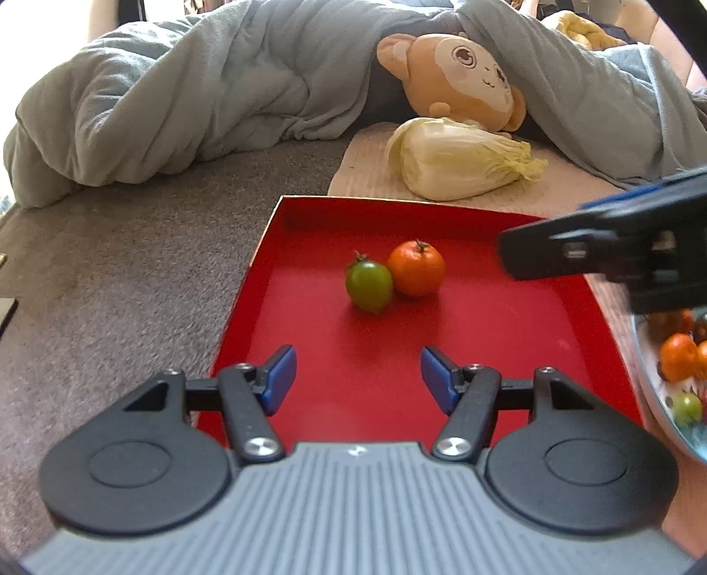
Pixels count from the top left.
Cropping away the lower part of the picture bit by bit, which of the green tomato at (369, 280) or the monkey plush is the last to remain?
A. the monkey plush
B. the green tomato
A
If you crop this photo from the top edge downward, is the green tomato at (369, 280) the last of the two to be cut away, compared with the monkey plush?
A. no
B. yes
B
